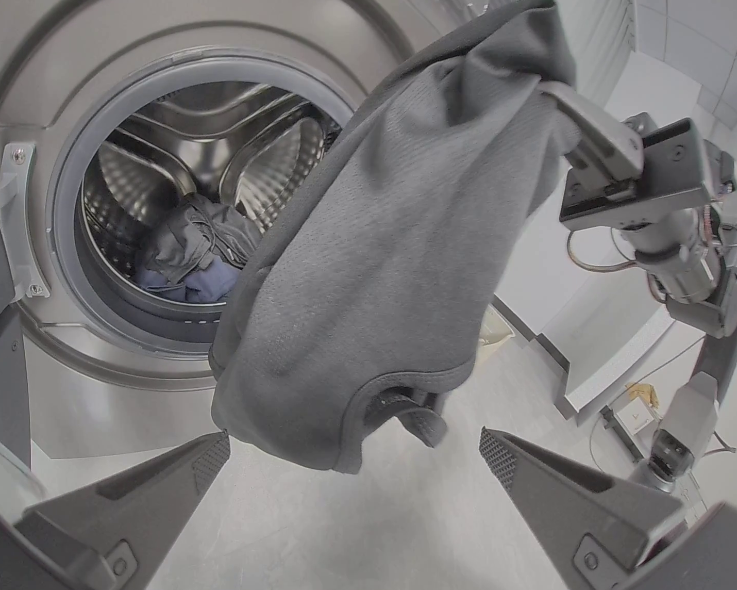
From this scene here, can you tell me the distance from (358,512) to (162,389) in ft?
1.624

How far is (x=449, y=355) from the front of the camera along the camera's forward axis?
123 millimetres

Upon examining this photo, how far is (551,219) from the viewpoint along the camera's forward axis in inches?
76.46

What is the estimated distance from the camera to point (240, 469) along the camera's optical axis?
1.477 ft

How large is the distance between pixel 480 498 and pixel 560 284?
1.932 meters

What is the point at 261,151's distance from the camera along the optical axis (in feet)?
1.404

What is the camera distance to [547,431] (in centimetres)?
120.0

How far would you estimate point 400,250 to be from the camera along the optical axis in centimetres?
10.4

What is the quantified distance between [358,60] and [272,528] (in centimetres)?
69.5

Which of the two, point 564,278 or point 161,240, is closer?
point 161,240

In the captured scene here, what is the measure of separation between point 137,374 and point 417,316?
1.097ft

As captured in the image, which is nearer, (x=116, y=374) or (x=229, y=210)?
(x=116, y=374)

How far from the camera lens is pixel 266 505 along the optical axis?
420 millimetres

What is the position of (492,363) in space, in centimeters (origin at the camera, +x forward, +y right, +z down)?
(145.8, 72.6, 39.3)

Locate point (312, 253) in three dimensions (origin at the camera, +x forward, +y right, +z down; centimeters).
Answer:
(10.2, -2.2, -1.6)

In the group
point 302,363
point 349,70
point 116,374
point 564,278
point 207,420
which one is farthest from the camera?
point 564,278

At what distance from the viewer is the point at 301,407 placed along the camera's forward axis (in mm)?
117

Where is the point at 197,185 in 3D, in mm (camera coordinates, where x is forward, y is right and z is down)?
(393, -296, -194)

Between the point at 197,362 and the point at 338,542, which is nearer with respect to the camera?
the point at 197,362

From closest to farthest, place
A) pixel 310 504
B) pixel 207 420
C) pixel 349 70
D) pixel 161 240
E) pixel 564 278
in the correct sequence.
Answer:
pixel 349 70, pixel 161 240, pixel 207 420, pixel 310 504, pixel 564 278

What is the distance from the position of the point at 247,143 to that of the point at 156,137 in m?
0.153

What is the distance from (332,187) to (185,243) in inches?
13.09

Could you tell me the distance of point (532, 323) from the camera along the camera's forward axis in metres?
2.181
